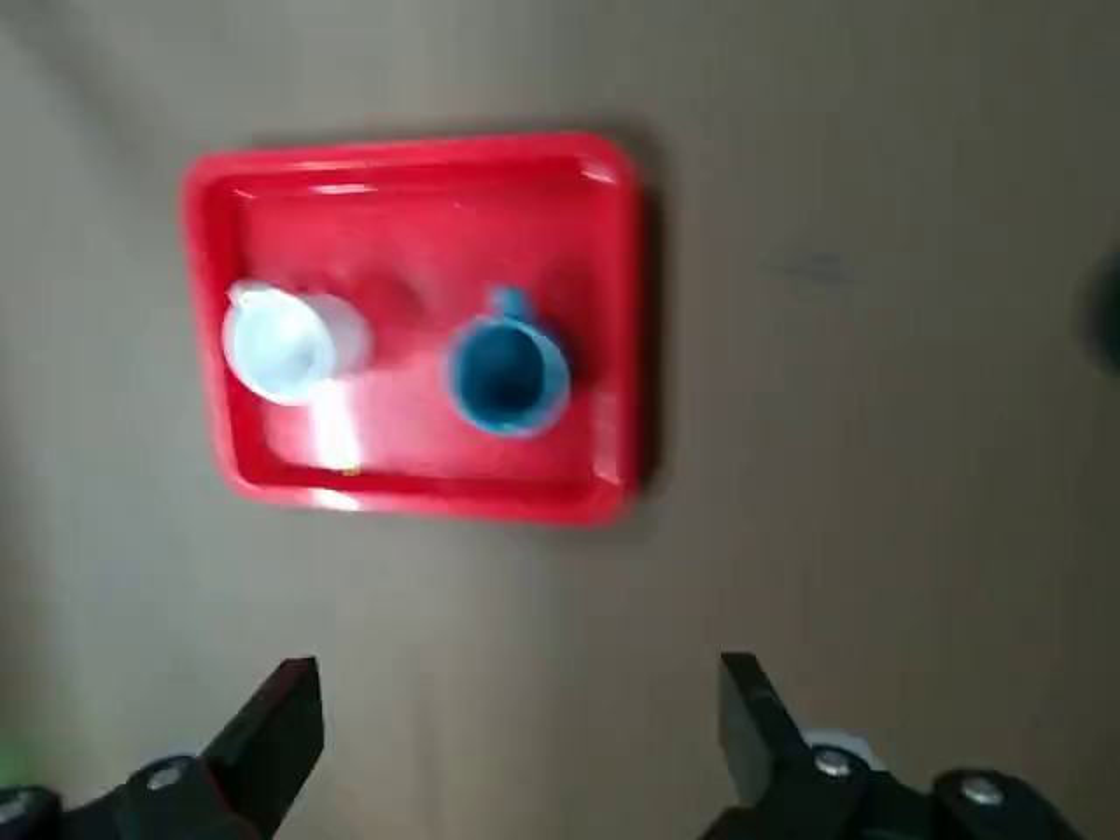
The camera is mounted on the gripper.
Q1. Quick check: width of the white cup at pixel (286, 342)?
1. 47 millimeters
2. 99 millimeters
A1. 2. 99 millimeters

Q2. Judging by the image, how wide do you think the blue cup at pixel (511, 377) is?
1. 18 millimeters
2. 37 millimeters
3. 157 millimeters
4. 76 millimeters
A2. 4. 76 millimeters

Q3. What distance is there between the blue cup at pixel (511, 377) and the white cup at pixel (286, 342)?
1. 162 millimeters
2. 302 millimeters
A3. 1. 162 millimeters

